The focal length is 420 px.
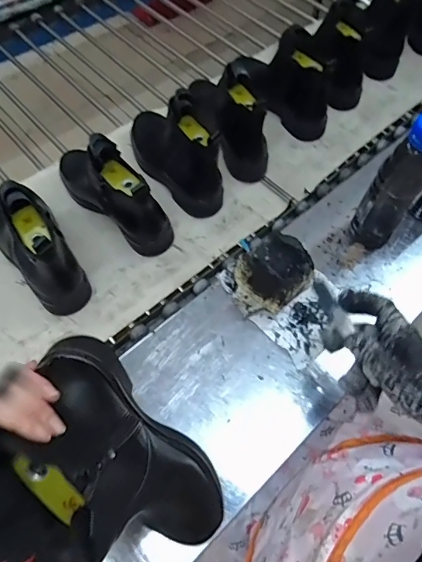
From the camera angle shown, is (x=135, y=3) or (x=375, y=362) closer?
(x=375, y=362)

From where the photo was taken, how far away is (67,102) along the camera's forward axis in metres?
0.834

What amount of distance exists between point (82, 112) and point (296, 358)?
2.056 ft

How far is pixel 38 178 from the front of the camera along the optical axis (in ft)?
2.288

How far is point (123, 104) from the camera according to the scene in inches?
32.94

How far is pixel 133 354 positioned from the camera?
551 mm

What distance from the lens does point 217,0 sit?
1.018 metres

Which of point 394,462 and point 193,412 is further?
point 193,412

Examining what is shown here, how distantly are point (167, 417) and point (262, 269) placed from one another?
213 millimetres

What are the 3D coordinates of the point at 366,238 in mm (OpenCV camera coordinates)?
(237, -64, 624)

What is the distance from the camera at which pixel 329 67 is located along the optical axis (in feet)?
2.181

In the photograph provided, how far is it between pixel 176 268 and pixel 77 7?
2.486ft

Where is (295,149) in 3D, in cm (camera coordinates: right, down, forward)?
(15.9, -24.7, 77.0)

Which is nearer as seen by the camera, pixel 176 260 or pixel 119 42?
pixel 176 260

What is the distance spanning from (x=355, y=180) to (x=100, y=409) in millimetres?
545

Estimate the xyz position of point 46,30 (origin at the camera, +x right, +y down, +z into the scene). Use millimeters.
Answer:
(-372, -569, 942)

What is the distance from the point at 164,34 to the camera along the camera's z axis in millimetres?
935

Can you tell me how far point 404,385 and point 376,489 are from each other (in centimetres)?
9.5

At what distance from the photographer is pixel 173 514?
416mm

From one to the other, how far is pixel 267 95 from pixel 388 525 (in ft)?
2.270

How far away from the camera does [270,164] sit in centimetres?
73.5

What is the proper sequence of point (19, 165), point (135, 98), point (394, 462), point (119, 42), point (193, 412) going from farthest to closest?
point (119, 42)
point (135, 98)
point (19, 165)
point (193, 412)
point (394, 462)

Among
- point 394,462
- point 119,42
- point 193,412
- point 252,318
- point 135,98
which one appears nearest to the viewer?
point 394,462
